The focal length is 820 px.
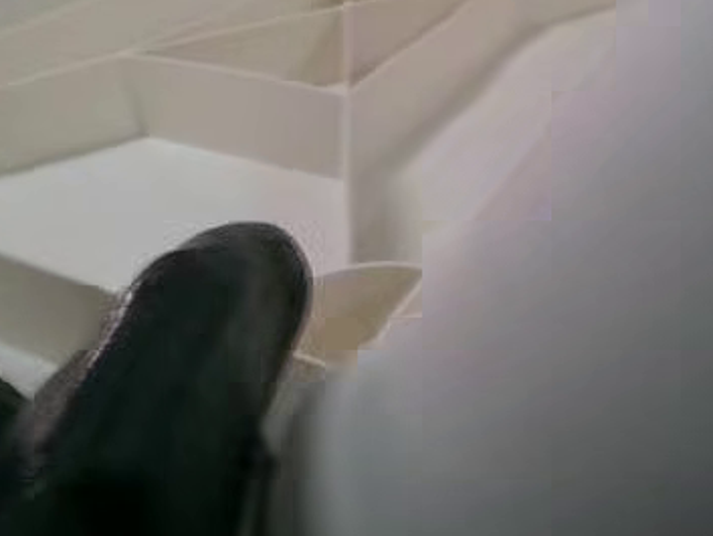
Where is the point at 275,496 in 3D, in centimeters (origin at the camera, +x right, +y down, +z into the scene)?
(-0.7, 2.0, 7.5)

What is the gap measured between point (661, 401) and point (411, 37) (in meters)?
0.288

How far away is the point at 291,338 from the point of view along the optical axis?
0.078 metres

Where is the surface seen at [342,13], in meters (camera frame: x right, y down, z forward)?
(-0.006, -0.104, 0.325)

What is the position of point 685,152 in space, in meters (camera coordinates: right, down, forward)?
(0.030, -0.010, 0.071)

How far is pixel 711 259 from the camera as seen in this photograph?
7.1cm

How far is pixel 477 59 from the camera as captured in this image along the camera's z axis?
1.051ft

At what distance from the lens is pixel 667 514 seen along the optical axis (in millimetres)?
74

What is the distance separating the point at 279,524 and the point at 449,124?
218 mm

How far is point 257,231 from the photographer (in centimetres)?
8.7

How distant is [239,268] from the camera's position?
0.077 m

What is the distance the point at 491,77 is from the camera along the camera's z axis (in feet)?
1.033

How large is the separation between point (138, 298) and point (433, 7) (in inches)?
11.90

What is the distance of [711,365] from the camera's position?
2.81 inches

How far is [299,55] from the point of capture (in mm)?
316
